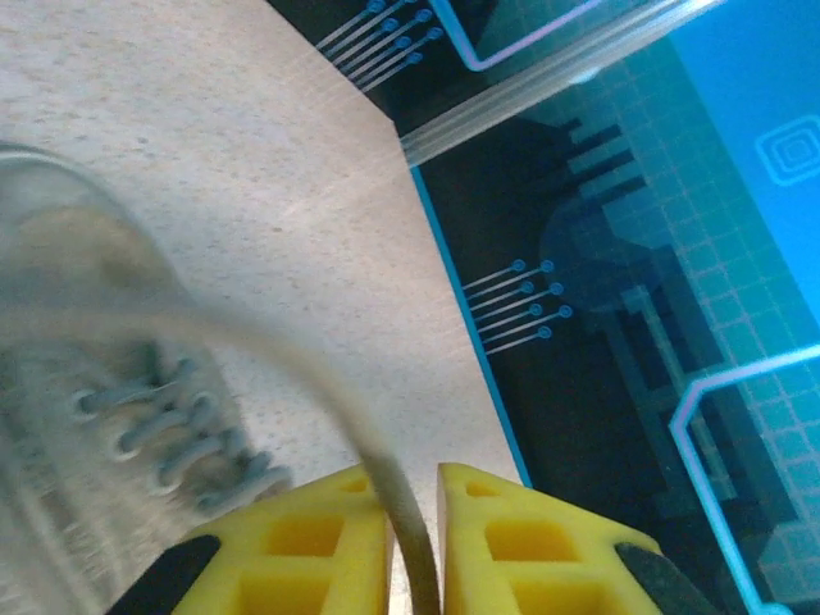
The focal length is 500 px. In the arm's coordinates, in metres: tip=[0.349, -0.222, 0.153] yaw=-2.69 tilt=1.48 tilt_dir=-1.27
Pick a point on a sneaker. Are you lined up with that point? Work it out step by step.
Sneaker: pixel (126, 451)
Where the gripper would land if it went straight down: (80, 595)
Gap right in the image ≈ -0.011 m, after correcting for the viewing angle (in raw pixels, the point is right of the landing spot)
Gap up in the image ≈ 0.033 m
Image right, in the arm's axes = (cos(yaw), sin(yaw)) = (cos(-2.69), sin(-2.69)) = (-0.900, -0.436)
Image up, in the arm's axes = (-sin(yaw), cos(yaw)) = (0.436, -0.900)
Move = gap right · image right + gap up · image up = -0.011 · (-0.900, -0.436) + 0.033 · (0.436, -0.900) = (0.024, -0.025) m
Goal = tip + move = (0.349, -0.222) + (0.024, -0.025) = (0.373, -0.247) m
Distance to move = √(0.024² + (-0.025)²) = 0.035 m
Lined up (within 0.02 m)? 0.035 ≥ 0.02, so no
